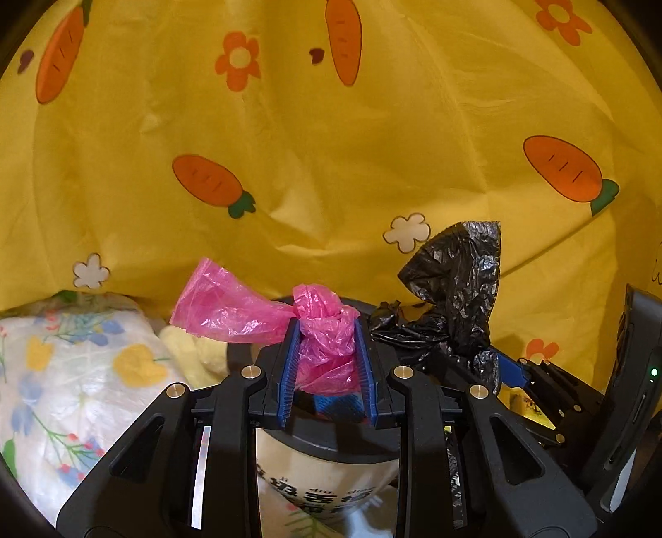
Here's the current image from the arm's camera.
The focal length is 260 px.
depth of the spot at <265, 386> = 73 millimeters
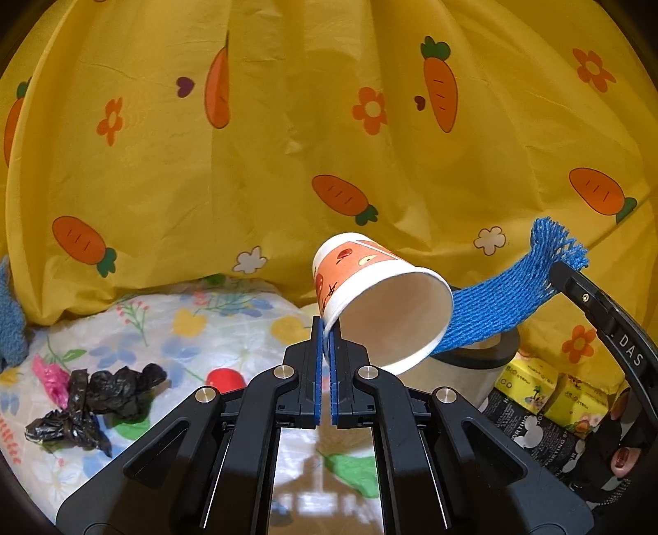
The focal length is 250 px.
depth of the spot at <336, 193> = 543 millimeters
